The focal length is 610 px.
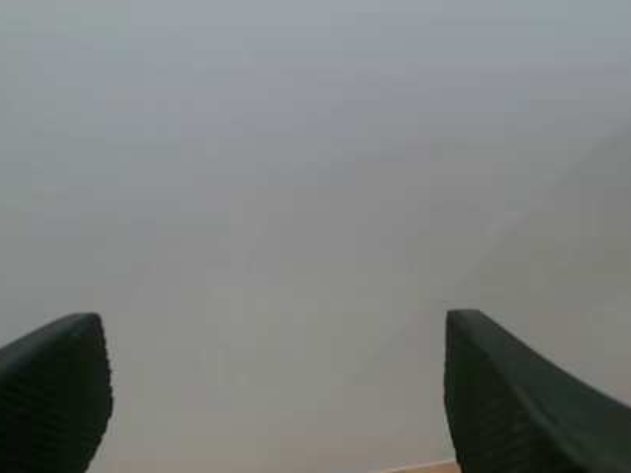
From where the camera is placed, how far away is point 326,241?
0.453 m

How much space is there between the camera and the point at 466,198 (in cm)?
44.3

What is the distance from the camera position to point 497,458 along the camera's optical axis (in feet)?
0.295

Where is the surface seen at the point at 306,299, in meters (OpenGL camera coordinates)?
(-0.007, -0.047, -0.471)

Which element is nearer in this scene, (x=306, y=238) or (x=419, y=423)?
(x=306, y=238)

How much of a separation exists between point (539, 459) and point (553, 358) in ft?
1.517

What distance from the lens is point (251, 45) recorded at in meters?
0.394

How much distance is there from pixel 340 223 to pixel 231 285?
0.312ft

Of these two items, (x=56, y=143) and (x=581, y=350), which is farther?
(x=581, y=350)

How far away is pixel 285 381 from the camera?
1.640 ft

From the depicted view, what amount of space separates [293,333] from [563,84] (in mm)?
273

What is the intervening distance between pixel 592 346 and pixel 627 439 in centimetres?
47.5

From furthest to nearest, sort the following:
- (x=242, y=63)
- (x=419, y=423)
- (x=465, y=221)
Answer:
(x=419, y=423) > (x=465, y=221) > (x=242, y=63)

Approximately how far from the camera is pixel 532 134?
0.425 metres

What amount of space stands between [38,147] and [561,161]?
1.212 feet

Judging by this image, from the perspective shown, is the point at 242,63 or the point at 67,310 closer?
the point at 242,63

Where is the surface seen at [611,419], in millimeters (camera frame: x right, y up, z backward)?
(35, -22, -73)

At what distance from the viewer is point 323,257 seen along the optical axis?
0.458 m

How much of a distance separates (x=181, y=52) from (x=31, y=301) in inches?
8.68

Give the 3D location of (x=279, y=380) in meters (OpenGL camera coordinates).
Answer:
(-0.028, -0.115, -0.499)

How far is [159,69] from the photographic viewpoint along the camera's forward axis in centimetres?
39.8

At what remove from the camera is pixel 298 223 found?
1.464 ft

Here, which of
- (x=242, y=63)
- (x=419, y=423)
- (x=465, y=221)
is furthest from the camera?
(x=419, y=423)
